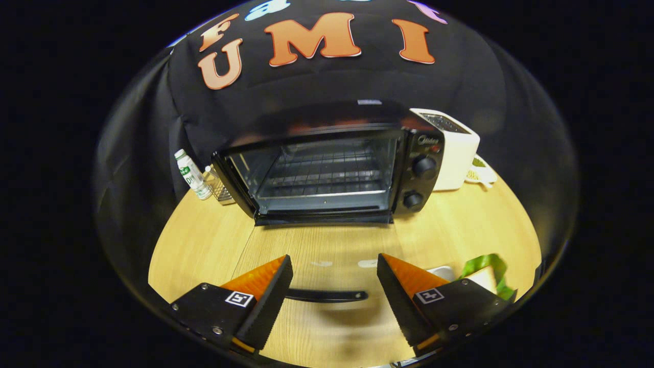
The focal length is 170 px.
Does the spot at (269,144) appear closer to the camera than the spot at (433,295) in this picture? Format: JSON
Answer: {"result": false}
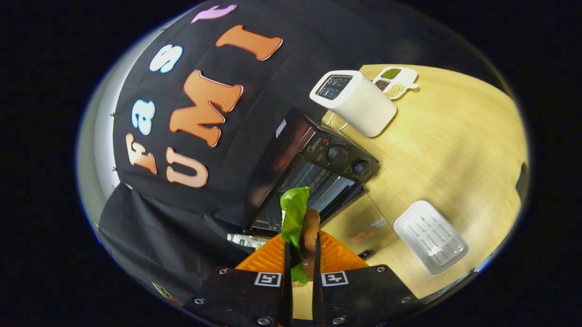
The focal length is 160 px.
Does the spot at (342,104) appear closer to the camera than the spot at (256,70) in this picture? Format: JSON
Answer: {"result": true}
